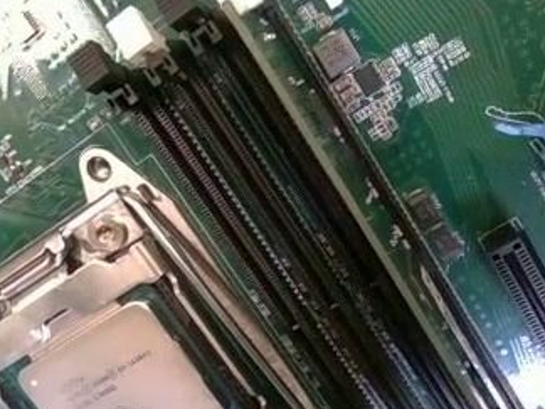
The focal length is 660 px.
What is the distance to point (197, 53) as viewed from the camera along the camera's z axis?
12.8cm

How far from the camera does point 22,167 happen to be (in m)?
0.156

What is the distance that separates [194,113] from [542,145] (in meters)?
0.073

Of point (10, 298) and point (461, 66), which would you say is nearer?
point (461, 66)

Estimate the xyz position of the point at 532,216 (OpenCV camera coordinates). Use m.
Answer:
(0.056, 0.003, 0.142)

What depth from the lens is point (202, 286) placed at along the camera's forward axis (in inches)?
6.01

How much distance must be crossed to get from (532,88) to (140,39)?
0.254 ft

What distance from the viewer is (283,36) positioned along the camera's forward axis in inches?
5.22

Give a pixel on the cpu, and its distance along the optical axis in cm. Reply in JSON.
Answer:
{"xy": [120, 389], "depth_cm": 15.8}

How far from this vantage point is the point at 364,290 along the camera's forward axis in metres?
0.147

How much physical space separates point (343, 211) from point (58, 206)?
6.7cm

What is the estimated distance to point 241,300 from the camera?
15.4cm

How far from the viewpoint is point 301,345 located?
152mm

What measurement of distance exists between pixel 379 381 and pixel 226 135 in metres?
0.067

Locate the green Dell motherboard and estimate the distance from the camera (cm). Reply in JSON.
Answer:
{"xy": [428, 133], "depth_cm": 14.1}

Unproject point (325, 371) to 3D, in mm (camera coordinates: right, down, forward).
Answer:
(13, 40, 154)

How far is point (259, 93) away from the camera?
0.138 metres

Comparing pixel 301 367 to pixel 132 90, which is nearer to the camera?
pixel 132 90
